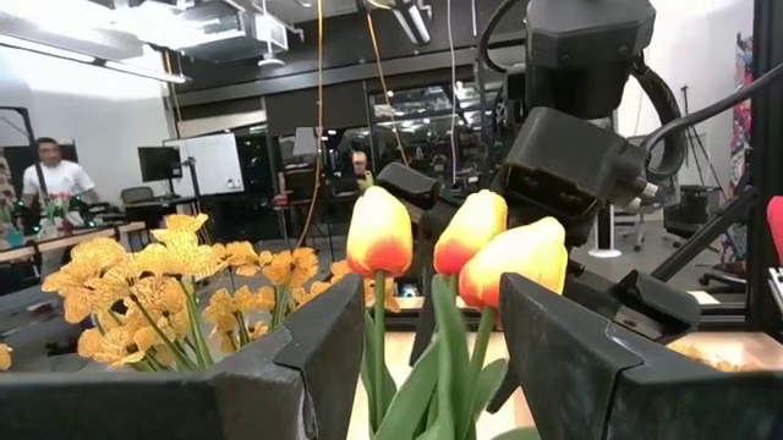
How far do I shift left or right to line up with the green stem at (180, 356)? Answer in a sentence. -> The TCP must translate sideways to align with the green stem at (180, 356), by 133mm left.
how much further forward from fingertips to the green stem at (180, 356)
Answer in a sentence. -> To be level with the green stem at (180, 356), the gripper must still advance 87mm.
you need to point at the green stem at (180, 356) - up or down in your camera picture? Answer in a sentence. -> To aim directly at the green stem at (180, 356), the end effector must shift, in its own camera frame, down.
